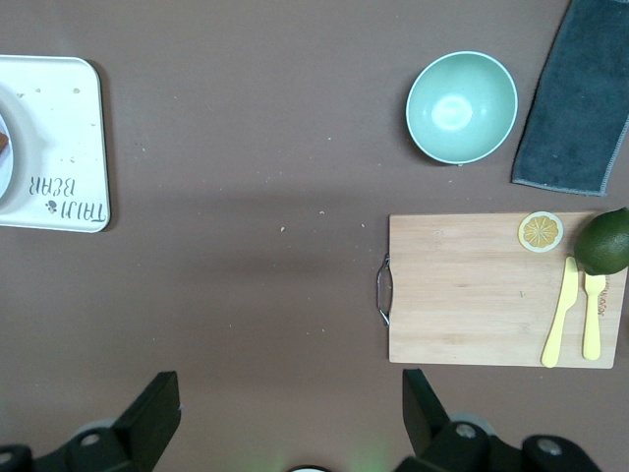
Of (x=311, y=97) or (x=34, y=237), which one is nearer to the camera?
(x=311, y=97)

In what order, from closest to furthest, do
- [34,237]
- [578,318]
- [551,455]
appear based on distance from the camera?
1. [551,455]
2. [578,318]
3. [34,237]

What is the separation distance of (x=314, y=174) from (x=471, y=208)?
23.1cm

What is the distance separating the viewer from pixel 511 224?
20.90 inches

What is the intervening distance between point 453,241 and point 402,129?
175 millimetres

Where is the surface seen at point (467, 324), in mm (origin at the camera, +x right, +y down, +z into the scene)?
(228, 132, 572)

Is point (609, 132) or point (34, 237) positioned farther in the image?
point (34, 237)

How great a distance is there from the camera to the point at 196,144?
573 mm

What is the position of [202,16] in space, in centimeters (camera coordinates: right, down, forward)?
(-16.0, -31.1, 53.0)

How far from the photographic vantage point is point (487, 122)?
491 millimetres

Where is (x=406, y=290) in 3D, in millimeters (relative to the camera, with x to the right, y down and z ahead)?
(135, 80, 572)

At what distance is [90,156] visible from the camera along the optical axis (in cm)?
59.7

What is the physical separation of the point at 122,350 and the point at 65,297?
0.14m

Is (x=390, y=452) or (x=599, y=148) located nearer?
(x=599, y=148)

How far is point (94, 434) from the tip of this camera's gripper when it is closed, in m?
0.08

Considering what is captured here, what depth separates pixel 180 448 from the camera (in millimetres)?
710

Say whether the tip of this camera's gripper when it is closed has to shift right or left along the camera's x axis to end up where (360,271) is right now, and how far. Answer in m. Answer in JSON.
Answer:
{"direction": "right", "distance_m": 0.078}

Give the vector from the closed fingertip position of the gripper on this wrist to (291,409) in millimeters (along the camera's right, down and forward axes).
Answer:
(-33, 240, 496)

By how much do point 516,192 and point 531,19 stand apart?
22.1cm

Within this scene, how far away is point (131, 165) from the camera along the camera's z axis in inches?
23.42

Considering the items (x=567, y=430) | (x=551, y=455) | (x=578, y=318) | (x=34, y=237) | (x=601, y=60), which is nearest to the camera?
(x=551, y=455)

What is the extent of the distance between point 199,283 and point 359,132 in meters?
0.35

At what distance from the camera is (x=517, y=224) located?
20.85 inches

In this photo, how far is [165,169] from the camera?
58.9 cm

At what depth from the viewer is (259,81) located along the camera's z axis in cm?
54.0

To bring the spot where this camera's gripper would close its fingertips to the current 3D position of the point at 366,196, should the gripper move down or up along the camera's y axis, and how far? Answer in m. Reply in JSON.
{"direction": "up", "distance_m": 0.120}

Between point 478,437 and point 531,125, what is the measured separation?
51.3 cm
